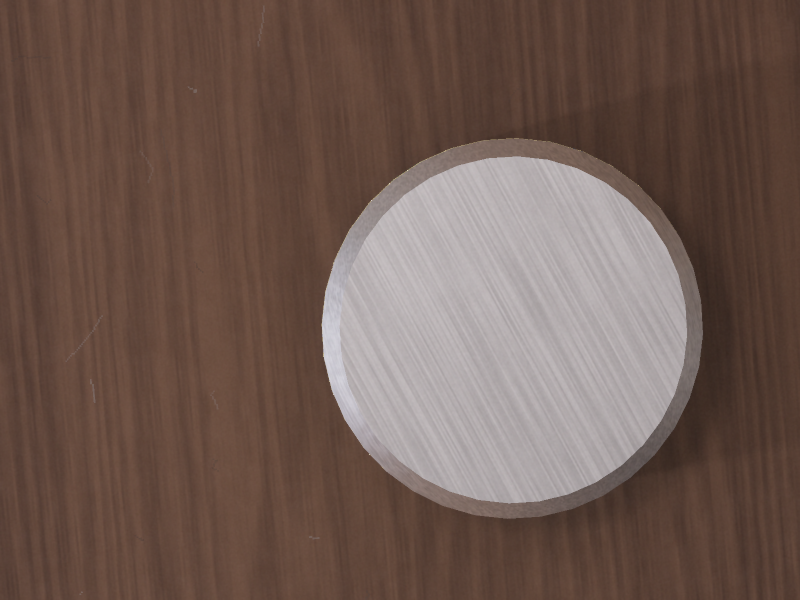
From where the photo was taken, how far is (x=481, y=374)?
21.43 inches

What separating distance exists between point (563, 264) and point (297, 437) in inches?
3.21

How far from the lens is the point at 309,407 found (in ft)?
1.90

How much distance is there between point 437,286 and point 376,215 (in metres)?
0.02

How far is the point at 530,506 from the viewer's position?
0.55 m

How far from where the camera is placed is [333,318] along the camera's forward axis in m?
0.55

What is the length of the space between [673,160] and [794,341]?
5.1 cm

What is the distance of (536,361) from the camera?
1.785ft

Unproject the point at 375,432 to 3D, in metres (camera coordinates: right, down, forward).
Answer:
(-0.005, 0.029, 0.545)

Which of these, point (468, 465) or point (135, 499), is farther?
point (135, 499)

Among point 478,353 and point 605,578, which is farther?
point 605,578

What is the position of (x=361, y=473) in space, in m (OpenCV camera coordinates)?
(-0.009, 0.041, 0.581)

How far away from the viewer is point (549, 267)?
0.54 m

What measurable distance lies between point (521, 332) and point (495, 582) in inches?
2.80

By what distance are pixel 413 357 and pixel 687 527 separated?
0.09 meters

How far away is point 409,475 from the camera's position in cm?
54.7

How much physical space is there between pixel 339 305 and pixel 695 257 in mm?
90

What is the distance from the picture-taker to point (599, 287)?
0.54 meters

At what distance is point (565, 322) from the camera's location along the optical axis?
1.784 feet

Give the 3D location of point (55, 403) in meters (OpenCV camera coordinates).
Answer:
(-0.081, 0.024, 0.579)
